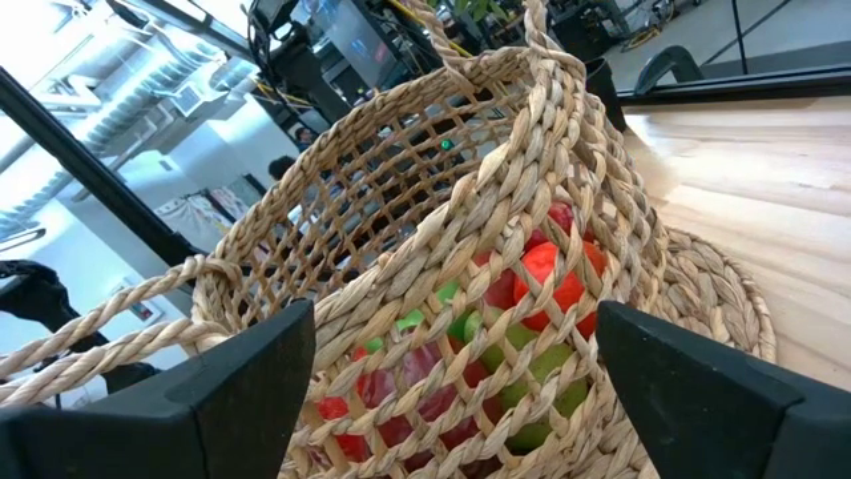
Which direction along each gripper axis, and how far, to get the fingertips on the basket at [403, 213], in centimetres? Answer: Go 3.0 centimeters to the left, 7.7 centimeters down and 34.3 centimeters forward.
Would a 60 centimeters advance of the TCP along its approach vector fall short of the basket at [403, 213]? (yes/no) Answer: no
